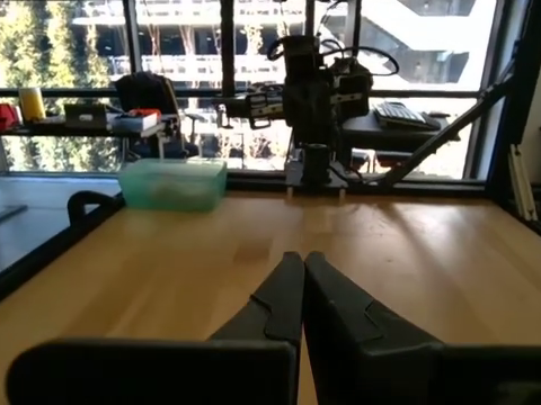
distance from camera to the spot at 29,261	0.459 metres.
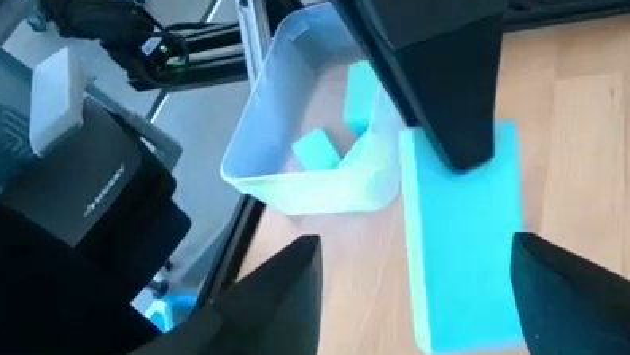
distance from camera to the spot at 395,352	0.316 metres.
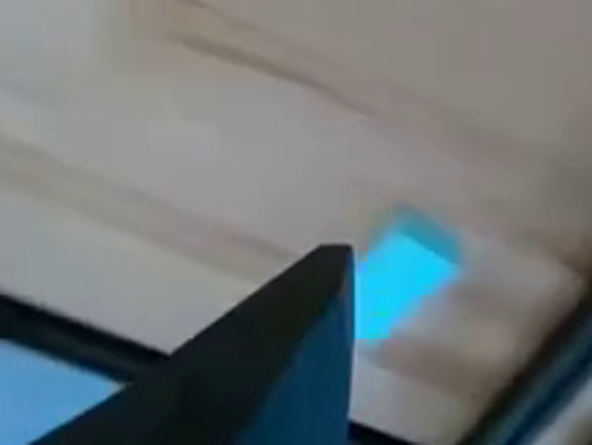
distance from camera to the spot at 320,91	0.316 metres.
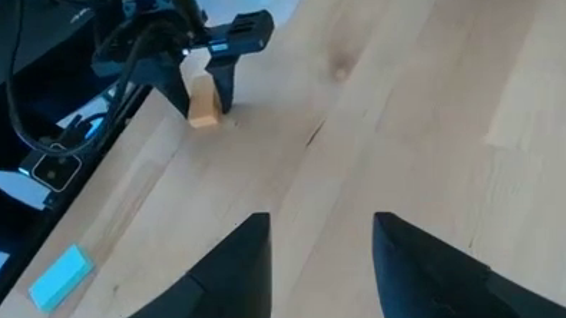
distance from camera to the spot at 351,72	0.470 metres.
